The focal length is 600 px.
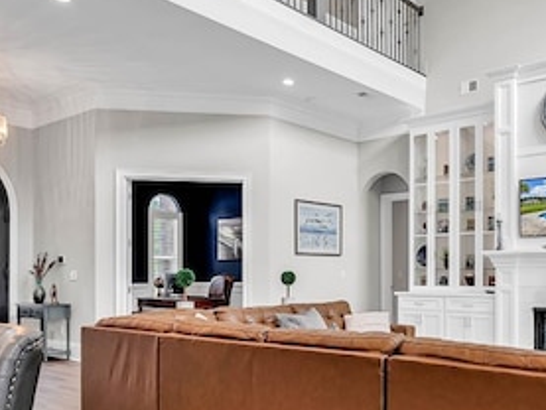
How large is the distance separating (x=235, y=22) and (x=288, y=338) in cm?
361

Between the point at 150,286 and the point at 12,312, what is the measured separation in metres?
1.92

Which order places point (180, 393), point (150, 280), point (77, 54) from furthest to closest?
point (150, 280) → point (77, 54) → point (180, 393)

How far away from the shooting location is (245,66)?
21.6 ft

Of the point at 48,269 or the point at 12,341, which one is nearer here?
the point at 12,341

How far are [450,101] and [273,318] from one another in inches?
160

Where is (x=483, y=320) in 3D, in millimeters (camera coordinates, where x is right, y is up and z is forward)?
(2431, -1325, 6493)

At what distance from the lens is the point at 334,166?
854cm

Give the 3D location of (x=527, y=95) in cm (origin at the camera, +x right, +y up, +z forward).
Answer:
(271, 118, 612)

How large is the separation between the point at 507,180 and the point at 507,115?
71 cm

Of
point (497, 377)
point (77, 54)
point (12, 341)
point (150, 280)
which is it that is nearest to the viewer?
point (12, 341)

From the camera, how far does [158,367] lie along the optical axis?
3.46 meters

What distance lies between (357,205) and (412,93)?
1931 mm

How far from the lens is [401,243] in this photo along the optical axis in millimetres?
8915

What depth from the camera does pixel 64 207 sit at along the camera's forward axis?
8274 millimetres

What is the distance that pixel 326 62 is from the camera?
21.2 ft

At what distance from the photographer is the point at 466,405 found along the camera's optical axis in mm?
2027

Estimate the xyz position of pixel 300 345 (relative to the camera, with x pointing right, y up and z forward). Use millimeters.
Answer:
(132, -643, 2696)

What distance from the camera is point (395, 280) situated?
8.86 m

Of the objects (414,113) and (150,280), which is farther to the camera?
(150,280)

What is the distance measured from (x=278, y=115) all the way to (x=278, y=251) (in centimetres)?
172

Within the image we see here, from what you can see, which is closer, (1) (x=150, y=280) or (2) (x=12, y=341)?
(2) (x=12, y=341)

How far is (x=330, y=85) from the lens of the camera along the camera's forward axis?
7.00 meters
